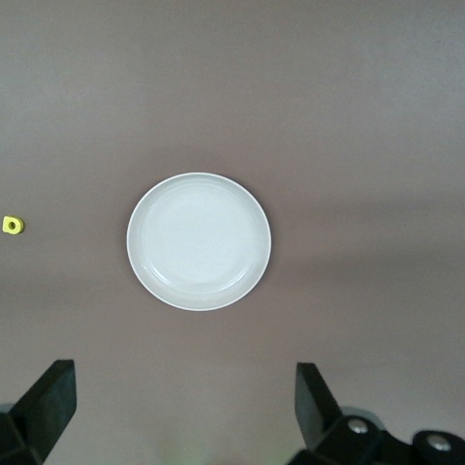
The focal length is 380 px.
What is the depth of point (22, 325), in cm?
58.1
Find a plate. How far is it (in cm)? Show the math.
Pixel: (199, 234)
Edges: (127, 241), (270, 241)
Span in the image = 270 - 127 = 143 px
True span ~ 19.8 cm
Distance = focal length * true span / span in the image = 380 * 19.8 / 143 = 52.6 cm
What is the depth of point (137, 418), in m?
0.624
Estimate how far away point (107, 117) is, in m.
0.497
